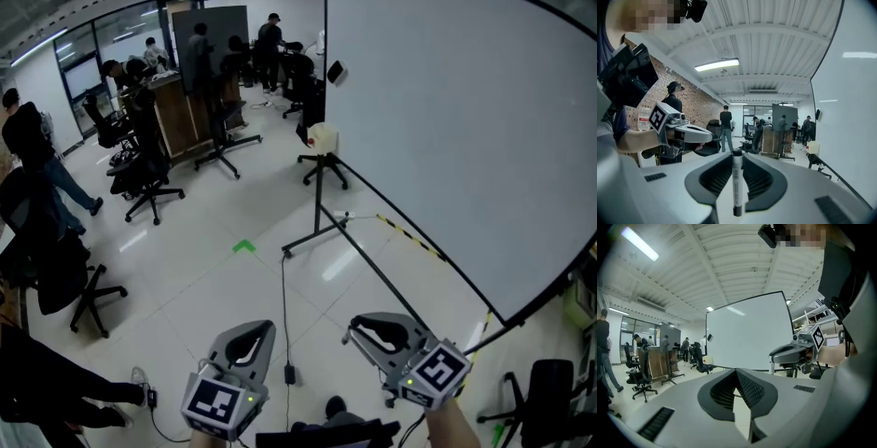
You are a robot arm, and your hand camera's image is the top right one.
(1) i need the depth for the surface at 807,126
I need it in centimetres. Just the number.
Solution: 284
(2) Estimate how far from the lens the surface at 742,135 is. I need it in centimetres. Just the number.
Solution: 498
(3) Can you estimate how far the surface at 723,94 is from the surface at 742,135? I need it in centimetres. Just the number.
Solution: 288
